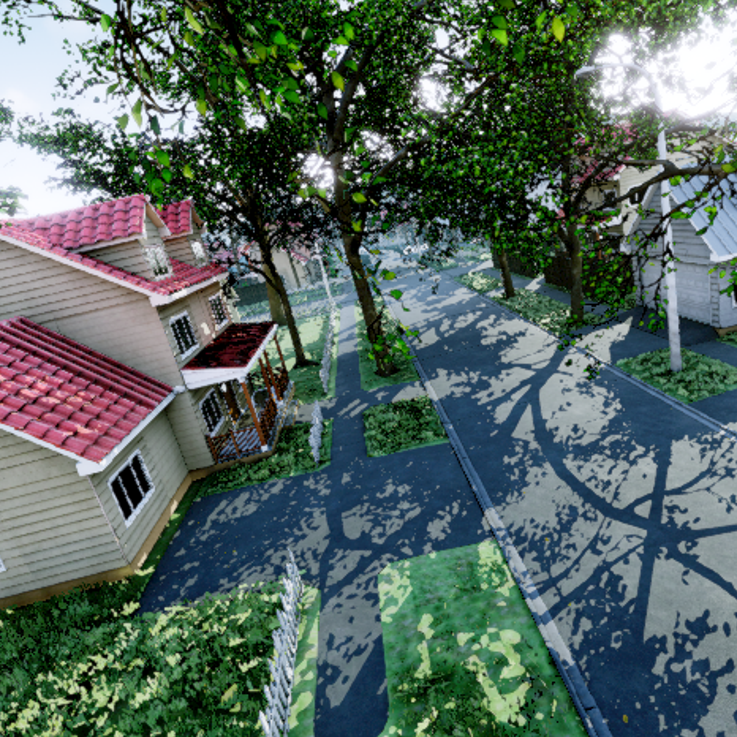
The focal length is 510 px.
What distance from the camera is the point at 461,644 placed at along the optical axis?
8.93 metres

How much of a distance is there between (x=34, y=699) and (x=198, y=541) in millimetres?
4689

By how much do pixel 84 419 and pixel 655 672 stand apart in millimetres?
13257

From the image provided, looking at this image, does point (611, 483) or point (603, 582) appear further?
point (611, 483)

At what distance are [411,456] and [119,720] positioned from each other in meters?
9.57

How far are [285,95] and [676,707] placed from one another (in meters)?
9.23

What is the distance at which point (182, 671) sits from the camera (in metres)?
9.97

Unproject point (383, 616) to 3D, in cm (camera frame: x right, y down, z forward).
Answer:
(34, 486, 1000)

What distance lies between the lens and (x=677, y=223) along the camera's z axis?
1970 centimetres

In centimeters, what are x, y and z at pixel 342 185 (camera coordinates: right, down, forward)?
(-101, -770, 2141)

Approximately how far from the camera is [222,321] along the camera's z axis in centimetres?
2342

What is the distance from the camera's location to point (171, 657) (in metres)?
9.97

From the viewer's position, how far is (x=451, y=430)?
682 inches

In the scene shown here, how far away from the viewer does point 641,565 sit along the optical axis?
31.2ft

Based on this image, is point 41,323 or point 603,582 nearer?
point 603,582

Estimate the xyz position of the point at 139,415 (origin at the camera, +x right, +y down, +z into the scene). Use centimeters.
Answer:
(-636, 131, 1490)

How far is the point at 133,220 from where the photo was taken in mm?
16332

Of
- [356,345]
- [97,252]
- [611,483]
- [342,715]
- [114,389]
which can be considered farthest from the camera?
[356,345]

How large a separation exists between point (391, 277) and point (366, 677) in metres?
6.96

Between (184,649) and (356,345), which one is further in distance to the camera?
(356,345)

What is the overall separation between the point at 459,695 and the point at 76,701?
7.50 m

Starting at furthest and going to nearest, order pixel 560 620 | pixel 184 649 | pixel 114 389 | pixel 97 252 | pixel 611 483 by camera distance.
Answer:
1. pixel 97 252
2. pixel 114 389
3. pixel 611 483
4. pixel 184 649
5. pixel 560 620

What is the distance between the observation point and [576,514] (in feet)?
37.5
